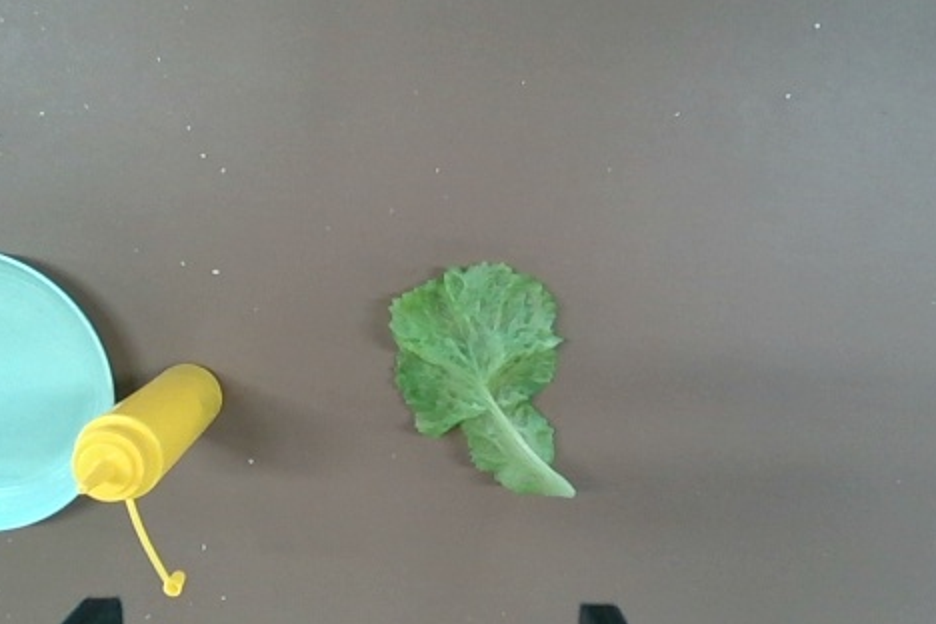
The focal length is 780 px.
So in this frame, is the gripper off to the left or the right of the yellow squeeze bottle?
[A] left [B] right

[B]

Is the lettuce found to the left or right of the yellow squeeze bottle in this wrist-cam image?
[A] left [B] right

[B]

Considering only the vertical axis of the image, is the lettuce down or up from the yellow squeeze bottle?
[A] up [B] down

[A]

